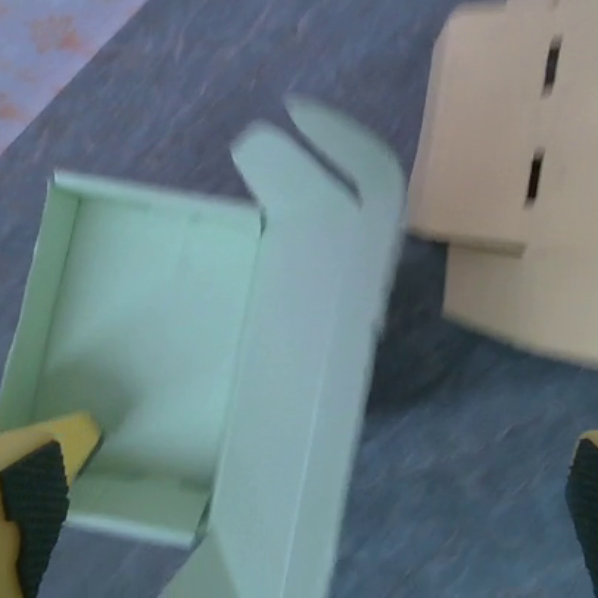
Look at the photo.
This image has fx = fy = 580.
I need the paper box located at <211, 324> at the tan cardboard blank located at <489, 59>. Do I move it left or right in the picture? right
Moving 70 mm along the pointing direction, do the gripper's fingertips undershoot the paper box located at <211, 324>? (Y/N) Y
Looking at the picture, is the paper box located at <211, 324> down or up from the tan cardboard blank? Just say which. down
